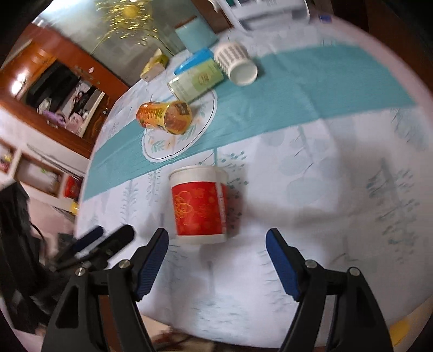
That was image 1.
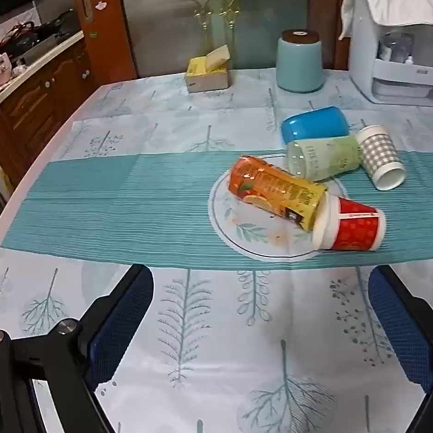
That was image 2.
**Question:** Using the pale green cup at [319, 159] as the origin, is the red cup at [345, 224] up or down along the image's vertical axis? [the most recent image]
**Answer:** down

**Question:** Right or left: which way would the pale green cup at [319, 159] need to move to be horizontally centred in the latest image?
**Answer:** left

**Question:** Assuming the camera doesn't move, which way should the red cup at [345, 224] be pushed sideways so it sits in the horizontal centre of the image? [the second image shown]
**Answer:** left

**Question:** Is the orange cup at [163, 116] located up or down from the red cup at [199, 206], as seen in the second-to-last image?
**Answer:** up

